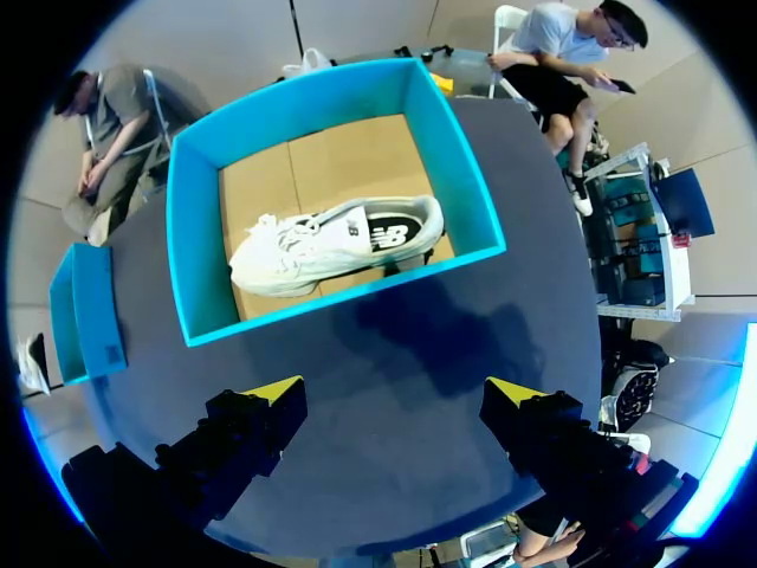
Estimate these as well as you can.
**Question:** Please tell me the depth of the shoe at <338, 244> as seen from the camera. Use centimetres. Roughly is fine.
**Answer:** 26 centimetres

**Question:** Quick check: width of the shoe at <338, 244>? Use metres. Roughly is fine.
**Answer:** 0.08 metres

